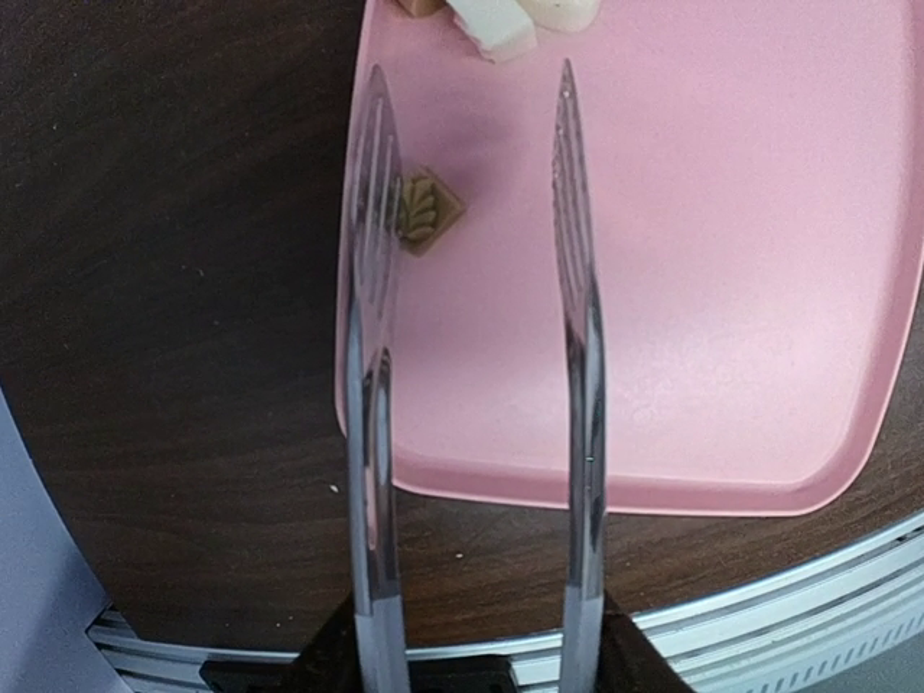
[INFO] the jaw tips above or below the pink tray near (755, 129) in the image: Below.
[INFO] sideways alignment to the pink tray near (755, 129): Right 3.8 inches.
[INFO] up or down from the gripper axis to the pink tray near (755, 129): Up.
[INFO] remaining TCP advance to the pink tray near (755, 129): 3.9 inches.
